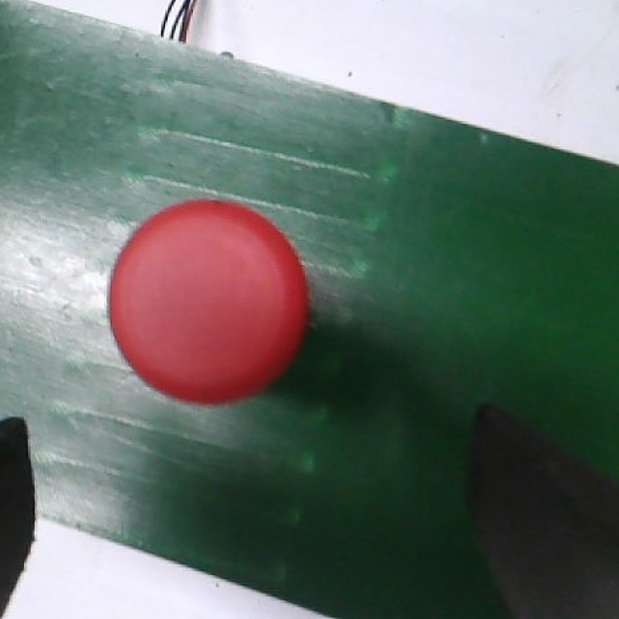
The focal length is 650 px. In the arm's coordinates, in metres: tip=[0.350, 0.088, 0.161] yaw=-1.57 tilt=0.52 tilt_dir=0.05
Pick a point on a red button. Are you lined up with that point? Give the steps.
Red button: pixel (208, 289)
Spot straight below the gripper: (269, 433)
Gap right in the picture ≈ -0.008 m
Gap up in the picture ≈ 0.030 m
Picture right, in the arm's axes = (cos(yaw), sin(yaw)) = (cos(-1.57), sin(-1.57)) = (0.001, -1.000)
Picture up, in the arm's axes = (-sin(yaw), cos(yaw)) = (1.000, 0.001)
Move = gap right · picture right + gap up · picture up = -0.008 · (0.001, -1.000) + 0.030 · (1.000, 0.001) = (0.030, 0.008) m
Target = tip + move = (0.350, 0.088) + (0.030, 0.008) = (0.380, 0.096) m
Distance to move = √(0.030² + 0.008²) = 0.031 m
Lined up (within 0.02 m)? 0.031 ≥ 0.02, so no
